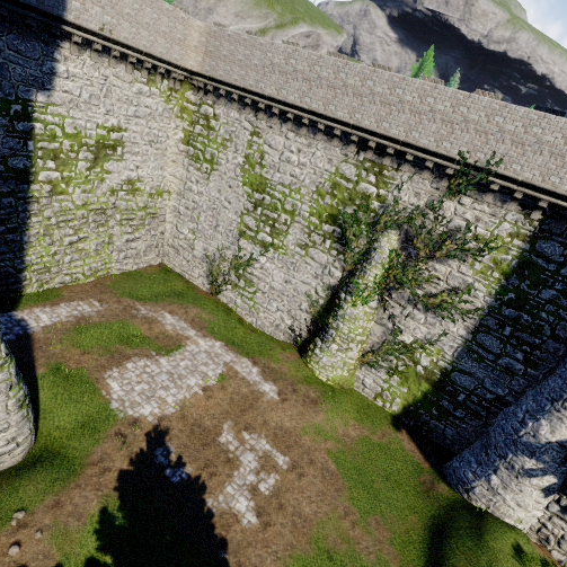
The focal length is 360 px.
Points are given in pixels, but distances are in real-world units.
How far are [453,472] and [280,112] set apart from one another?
68.5 ft

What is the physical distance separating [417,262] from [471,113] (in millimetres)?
6876

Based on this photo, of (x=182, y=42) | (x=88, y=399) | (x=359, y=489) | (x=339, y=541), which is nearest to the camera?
(x=339, y=541)

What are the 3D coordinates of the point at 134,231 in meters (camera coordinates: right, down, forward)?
(-10.03, -3.47, 24.31)

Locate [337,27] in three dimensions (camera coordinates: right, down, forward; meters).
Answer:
(9.35, -44.32, 63.25)

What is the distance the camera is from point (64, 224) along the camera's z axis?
2009cm

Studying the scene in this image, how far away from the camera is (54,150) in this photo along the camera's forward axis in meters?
18.4

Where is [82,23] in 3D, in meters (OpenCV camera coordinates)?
(-9.08, -11.76, 16.47)

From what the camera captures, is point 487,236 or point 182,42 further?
point 182,42

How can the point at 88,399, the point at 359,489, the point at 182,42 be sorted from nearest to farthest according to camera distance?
the point at 88,399 → the point at 359,489 → the point at 182,42

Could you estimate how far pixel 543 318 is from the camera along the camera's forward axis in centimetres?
1635

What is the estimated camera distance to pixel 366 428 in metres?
19.8

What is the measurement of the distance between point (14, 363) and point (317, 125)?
56.9 feet

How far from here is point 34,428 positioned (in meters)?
13.0

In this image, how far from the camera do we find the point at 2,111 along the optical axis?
52.2 ft

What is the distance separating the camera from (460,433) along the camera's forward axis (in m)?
19.3

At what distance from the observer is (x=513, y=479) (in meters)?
15.1

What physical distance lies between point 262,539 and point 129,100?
22400 millimetres

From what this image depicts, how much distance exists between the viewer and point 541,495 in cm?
1489

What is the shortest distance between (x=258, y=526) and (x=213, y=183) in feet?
63.4

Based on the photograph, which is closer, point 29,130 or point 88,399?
point 88,399

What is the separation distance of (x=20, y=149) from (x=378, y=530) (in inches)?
923

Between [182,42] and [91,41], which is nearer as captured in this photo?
[91,41]
